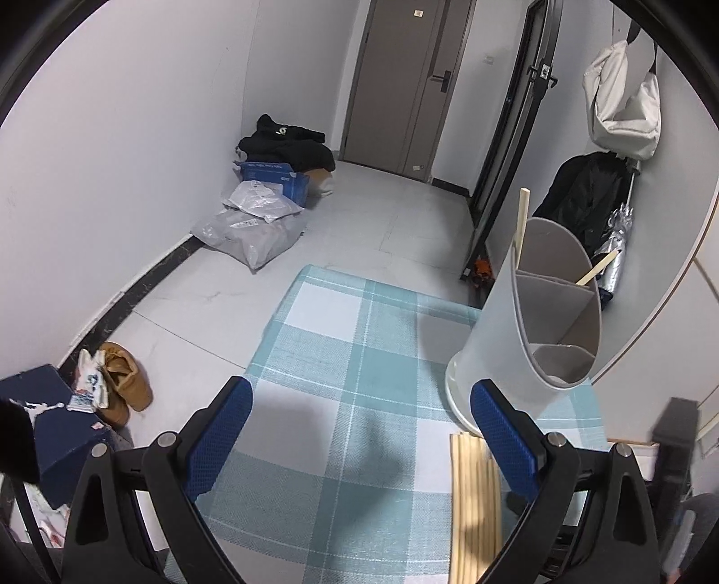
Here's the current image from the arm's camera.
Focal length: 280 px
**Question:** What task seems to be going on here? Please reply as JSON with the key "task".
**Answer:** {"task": "putting wooden sticks into the divided holder"}

**Question:** checking depth order, the spot at pixel column 350, row 236 or the pale tiled floor at column 373, row 216 nearer the camera?
**Answer:** the spot at pixel column 350, row 236

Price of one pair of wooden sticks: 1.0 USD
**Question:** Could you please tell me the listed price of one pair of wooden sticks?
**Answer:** The listed price of one pair is 1.0 USD.

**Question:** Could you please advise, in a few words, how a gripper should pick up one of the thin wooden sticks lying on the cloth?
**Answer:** Pinch it gently around the middle.

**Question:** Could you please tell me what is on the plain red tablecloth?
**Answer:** The tablecloth is actually checked in blue-green and white, and it has a pale divided holder and some thin wooden sticks on it.

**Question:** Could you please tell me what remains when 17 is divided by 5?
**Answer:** The remainder is 2 when 17 is divided by 5.

